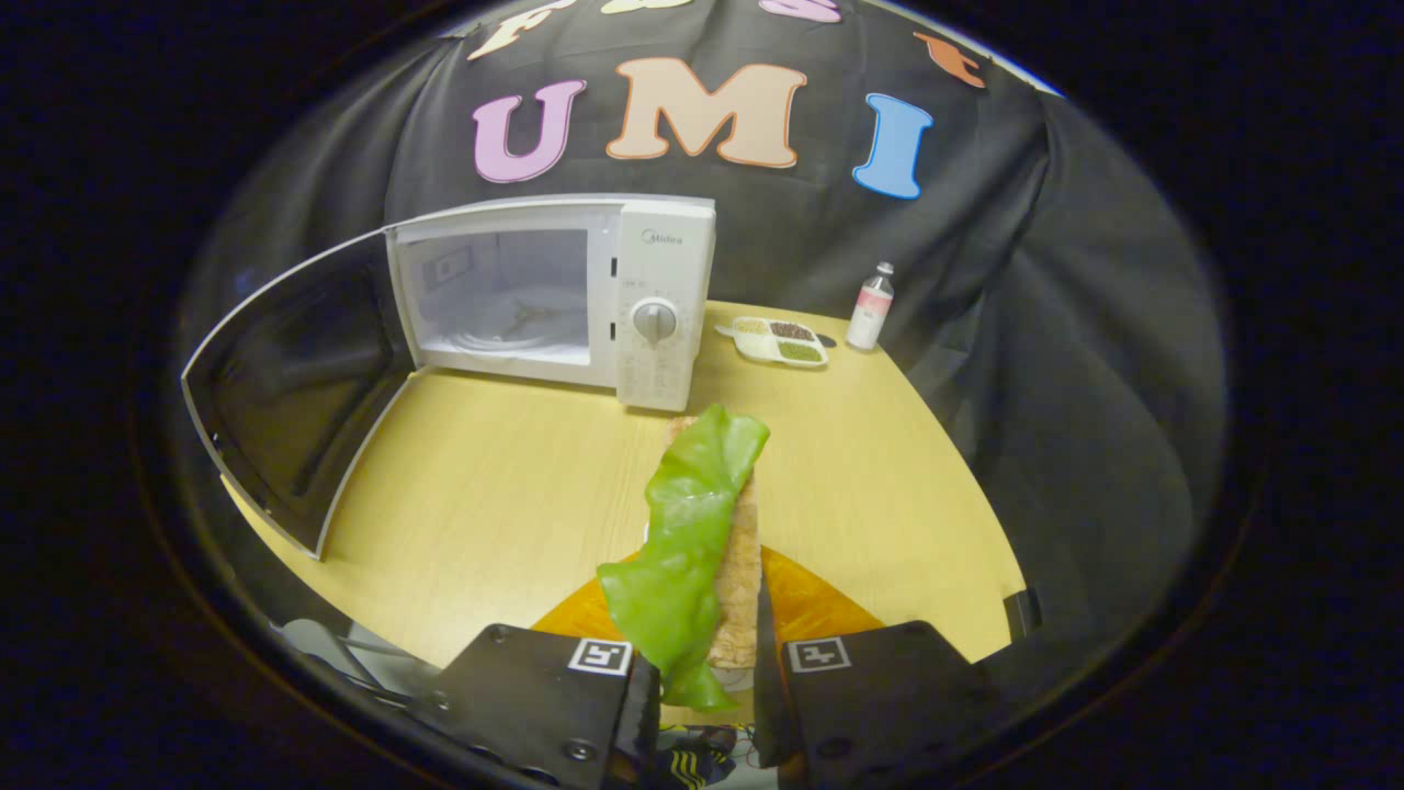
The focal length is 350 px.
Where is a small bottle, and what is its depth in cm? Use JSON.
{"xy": [874, 297], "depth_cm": 55.1}
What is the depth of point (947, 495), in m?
0.35
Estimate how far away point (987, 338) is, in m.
0.67
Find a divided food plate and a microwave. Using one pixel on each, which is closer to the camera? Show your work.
Divided food plate: at (772, 341), depth ≈ 57.6 cm
Microwave: at (523, 286), depth ≈ 47.2 cm
Compare the depths: 47.2 < 57.6
Closer: microwave
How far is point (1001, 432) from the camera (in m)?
0.65
